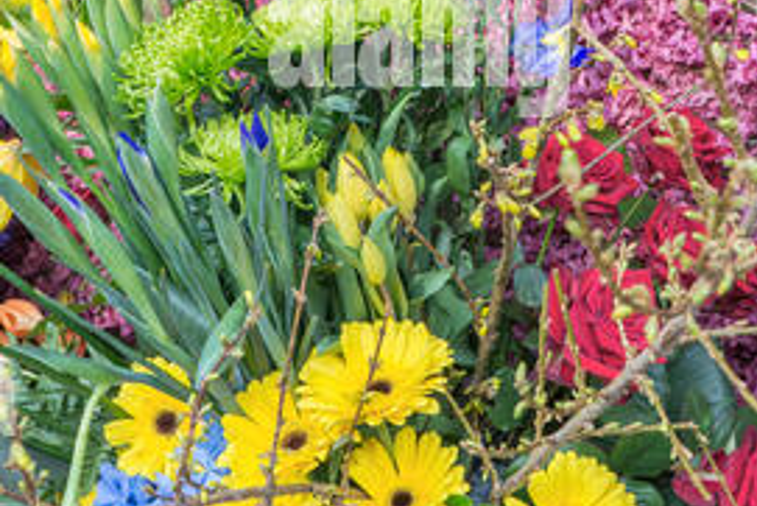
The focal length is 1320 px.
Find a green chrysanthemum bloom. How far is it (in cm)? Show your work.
Location: (230, 155)
Opposite edges: (182, 157), (325, 146)
Apparent size = sqrt((325 - 182)^2 + (157 - 146)^2) = 143 px
Actual size: about 9.8 cm
Distance from the camera = focal length * actual size / apparent size = 1320 * 9.8 / 143 = 90.5 cm
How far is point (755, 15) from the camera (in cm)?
115.7
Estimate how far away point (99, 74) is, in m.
1.003
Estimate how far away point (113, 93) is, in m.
1.006
